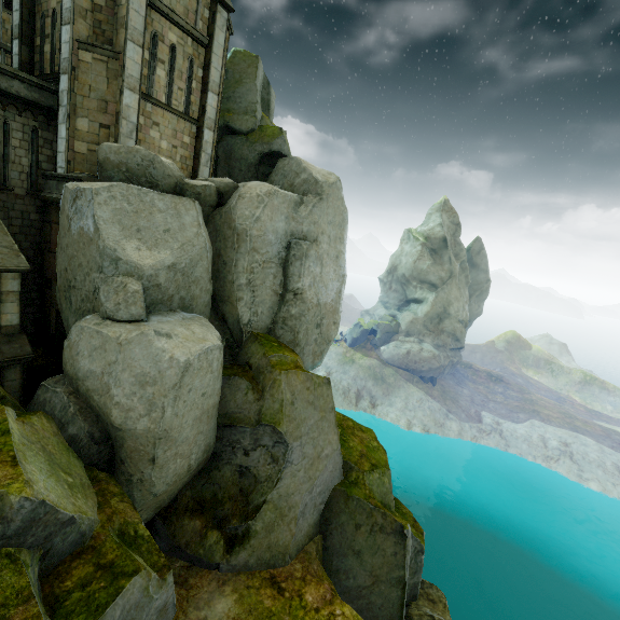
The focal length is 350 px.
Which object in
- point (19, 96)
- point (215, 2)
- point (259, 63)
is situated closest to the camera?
point (19, 96)

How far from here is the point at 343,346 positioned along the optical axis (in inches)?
2216

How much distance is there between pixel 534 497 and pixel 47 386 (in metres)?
47.7

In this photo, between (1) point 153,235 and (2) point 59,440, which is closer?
(2) point 59,440

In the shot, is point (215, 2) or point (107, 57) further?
point (215, 2)

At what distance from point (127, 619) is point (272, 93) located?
82.8ft

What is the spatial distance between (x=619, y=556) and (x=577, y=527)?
11.4 ft

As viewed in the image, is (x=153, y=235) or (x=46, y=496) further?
(x=153, y=235)

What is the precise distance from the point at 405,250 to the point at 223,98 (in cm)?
4887

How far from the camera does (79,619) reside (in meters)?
6.55

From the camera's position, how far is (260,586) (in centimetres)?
1156

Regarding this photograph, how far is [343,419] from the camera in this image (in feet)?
60.3

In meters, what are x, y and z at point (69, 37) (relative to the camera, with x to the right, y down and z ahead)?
(-8.80, -9.97, 12.35)

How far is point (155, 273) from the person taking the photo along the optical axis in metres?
11.6

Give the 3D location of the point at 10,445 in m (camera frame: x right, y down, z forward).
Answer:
(-6.24, 2.82, 7.01)

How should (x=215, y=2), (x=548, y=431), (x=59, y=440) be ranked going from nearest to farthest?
1. (x=59, y=440)
2. (x=215, y=2)
3. (x=548, y=431)

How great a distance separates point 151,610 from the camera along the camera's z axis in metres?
7.93

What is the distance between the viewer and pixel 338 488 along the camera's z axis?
48.3ft

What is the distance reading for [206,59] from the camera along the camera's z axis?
16.3m

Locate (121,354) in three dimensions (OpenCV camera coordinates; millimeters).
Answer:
(-5599, 1308, 10069)

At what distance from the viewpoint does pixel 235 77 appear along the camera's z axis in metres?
20.1

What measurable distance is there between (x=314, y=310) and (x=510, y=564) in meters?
36.4

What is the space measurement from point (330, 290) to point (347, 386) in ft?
113
